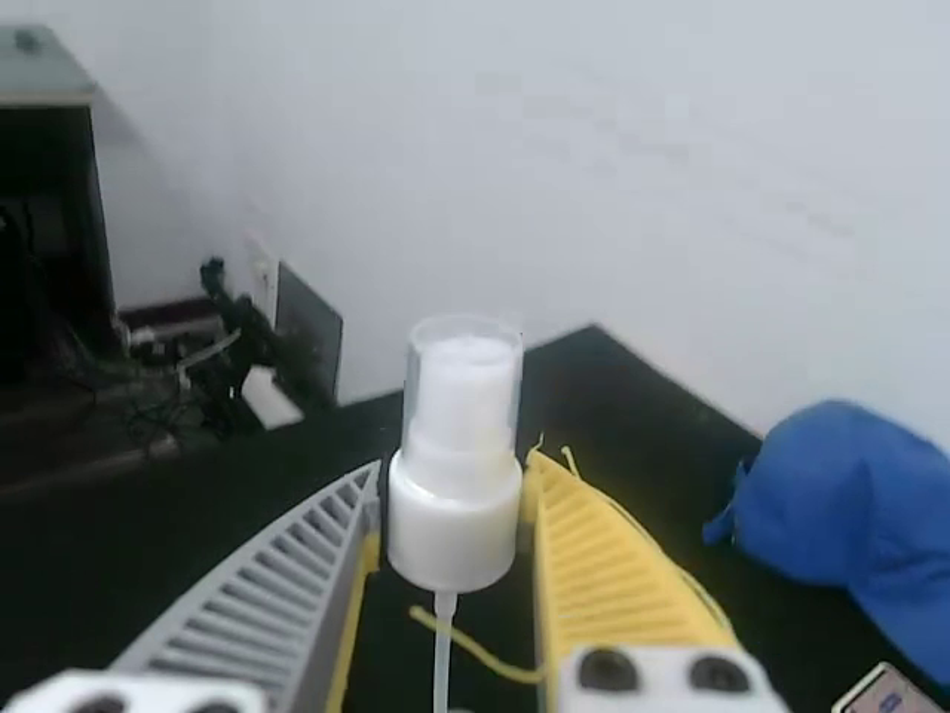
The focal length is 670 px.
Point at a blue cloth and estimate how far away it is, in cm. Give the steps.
Pixel: (854, 507)
Edges: (837, 586), (925, 439)
Span in the image = sqrt((925 - 837)^2 + (586 - 439)^2) = 171 px
Real span: about 13.1 cm
Depth = focal length * real span / span in the image = 670 * 13.1 / 171 = 51.3 cm
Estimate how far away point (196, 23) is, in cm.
156.8
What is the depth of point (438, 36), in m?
0.924
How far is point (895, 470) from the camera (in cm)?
49.3
